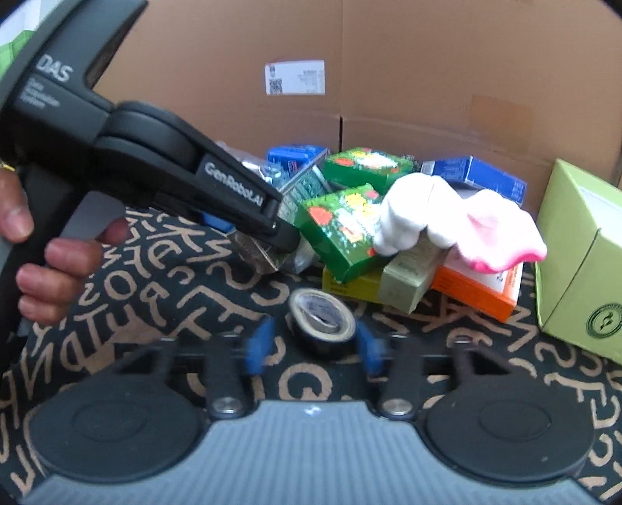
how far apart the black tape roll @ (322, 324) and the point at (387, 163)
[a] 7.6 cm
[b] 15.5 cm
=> [b] 15.5 cm
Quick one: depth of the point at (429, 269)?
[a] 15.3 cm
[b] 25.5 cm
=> [a] 15.3 cm
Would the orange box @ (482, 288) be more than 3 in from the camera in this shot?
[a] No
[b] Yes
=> [b] Yes
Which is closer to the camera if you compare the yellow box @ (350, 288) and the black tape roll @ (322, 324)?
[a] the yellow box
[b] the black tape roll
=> [b] the black tape roll
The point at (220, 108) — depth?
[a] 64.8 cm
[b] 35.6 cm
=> [b] 35.6 cm
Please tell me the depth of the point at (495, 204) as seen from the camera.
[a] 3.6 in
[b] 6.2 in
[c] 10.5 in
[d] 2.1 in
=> [b] 6.2 in
